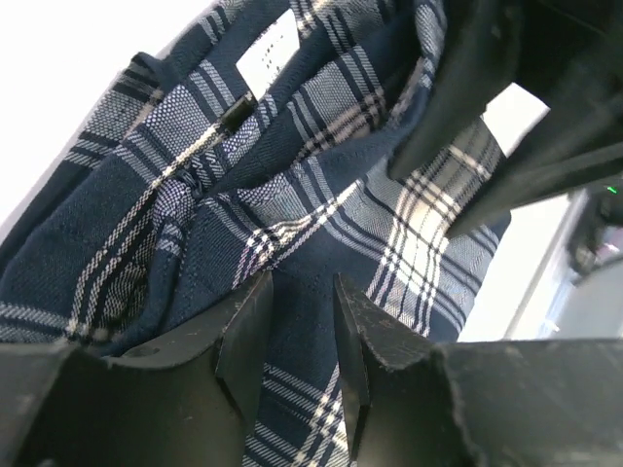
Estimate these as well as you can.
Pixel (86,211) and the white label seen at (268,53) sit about 8 centimeters from each other.
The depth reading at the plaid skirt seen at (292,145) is 14 centimeters.
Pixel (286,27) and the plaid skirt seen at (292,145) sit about 4 centimeters from each other.
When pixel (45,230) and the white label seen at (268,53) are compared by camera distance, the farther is the white label seen at (268,53).
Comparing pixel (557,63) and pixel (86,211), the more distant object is pixel (557,63).
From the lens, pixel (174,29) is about 12 centimeters away.
